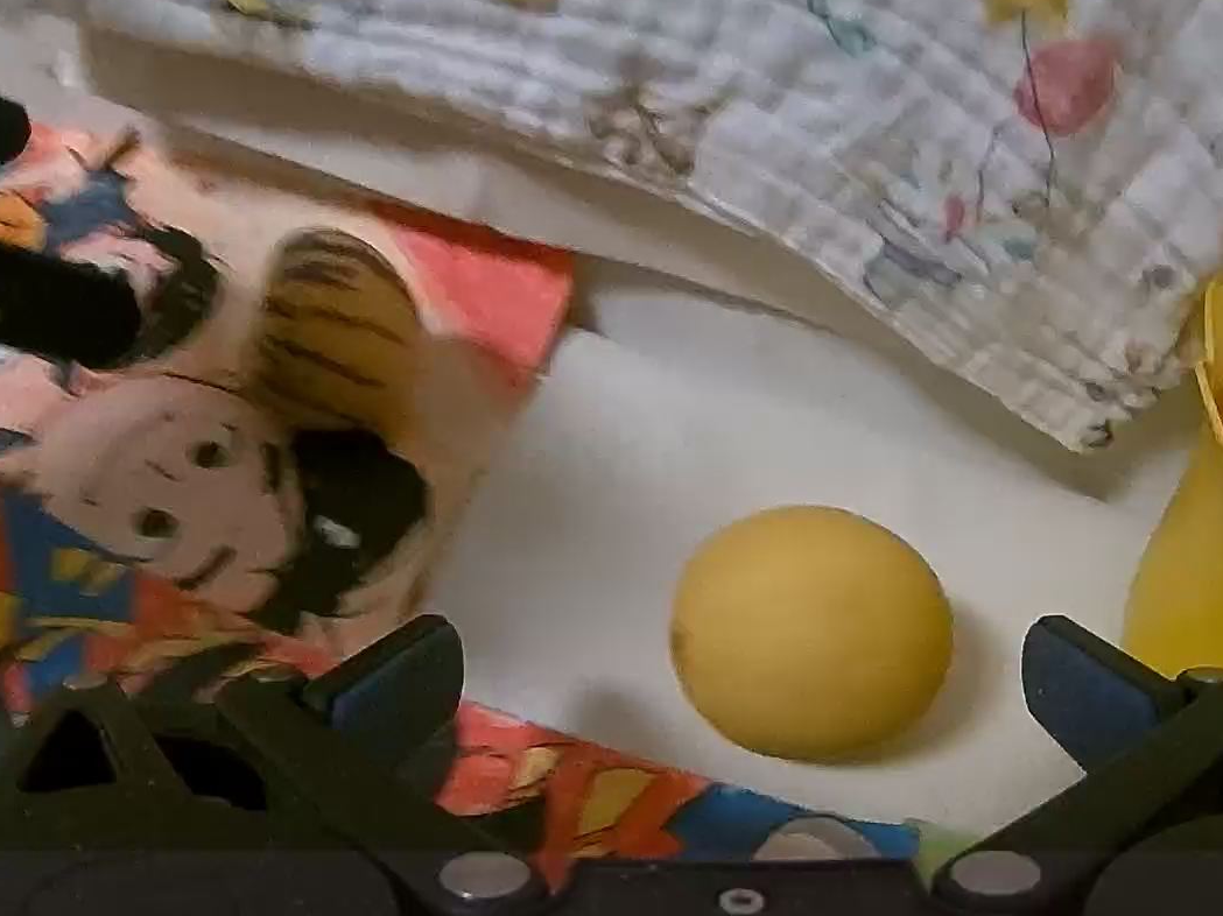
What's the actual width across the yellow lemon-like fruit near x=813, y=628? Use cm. ~6 cm
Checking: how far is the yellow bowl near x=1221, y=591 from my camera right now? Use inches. ~6 in
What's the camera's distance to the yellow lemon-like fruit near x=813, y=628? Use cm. ~17 cm
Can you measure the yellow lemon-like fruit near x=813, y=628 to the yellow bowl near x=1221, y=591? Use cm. ~9 cm
